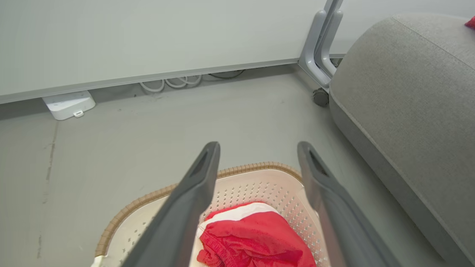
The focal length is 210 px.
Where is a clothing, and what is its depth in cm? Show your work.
Pixel: (256, 253)
Edges: (203, 247), (307, 247)
Size in pixels = 307 - 203 = 104 px
Actual size ≈ 16.7 cm
Distance = focal length × actual size / size in pixels = 210 × 16.7 / 104 = 33.7 cm
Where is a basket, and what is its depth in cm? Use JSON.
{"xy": [265, 182], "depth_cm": 35.7}
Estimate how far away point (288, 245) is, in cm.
31.6
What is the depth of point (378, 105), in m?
0.441
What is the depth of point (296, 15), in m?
0.600
